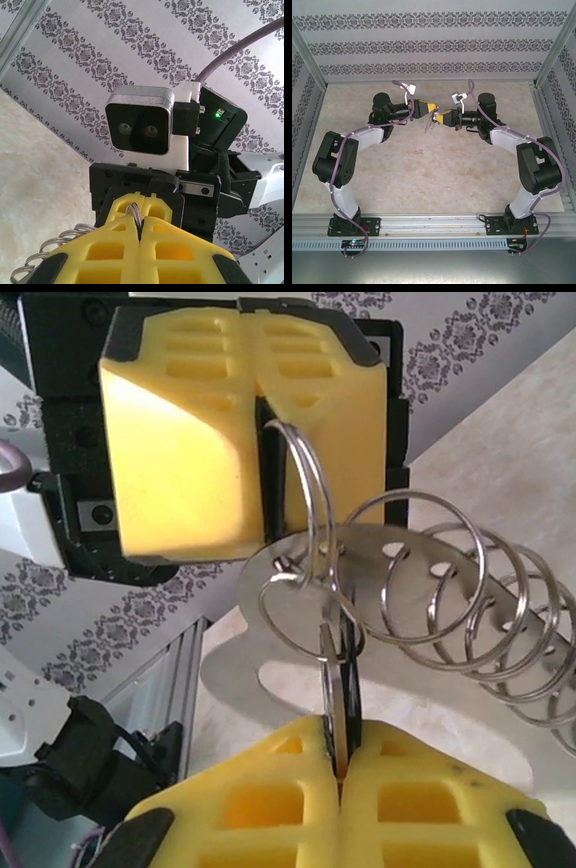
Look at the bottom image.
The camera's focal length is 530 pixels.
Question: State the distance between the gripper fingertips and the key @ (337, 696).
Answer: 1.9 centimetres.

